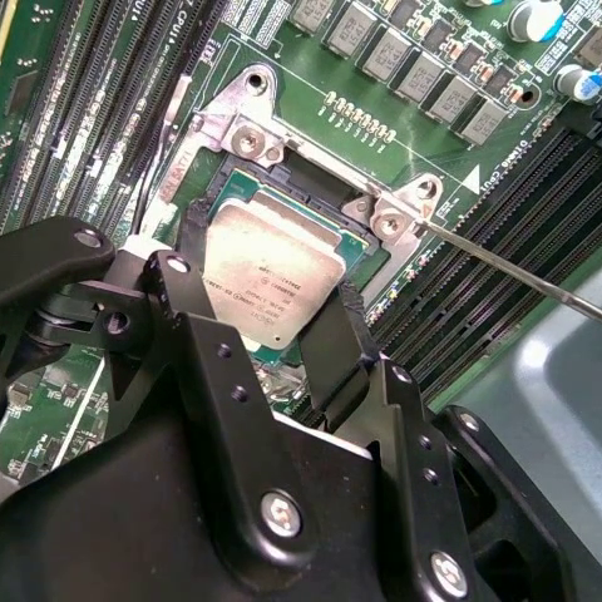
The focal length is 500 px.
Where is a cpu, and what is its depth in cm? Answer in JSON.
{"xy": [269, 281], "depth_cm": 14.9}
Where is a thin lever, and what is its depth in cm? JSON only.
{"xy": [532, 280], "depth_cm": 10.4}
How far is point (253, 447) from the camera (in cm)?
7.0
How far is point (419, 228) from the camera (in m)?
0.144
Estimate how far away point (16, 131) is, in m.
0.126
